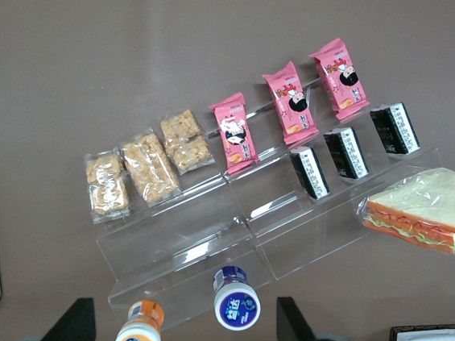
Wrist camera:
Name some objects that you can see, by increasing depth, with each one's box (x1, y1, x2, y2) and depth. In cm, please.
blue labeled white bottle: [213, 266, 261, 331]; 36.7 cm
pink snack package: [310, 38, 369, 122]; 49.6 cm
pink snack package: [263, 61, 319, 145]; 50.5 cm
pink snack package: [209, 93, 259, 174]; 50.9 cm
clear plastic display stand: [97, 80, 441, 329]; 59.1 cm

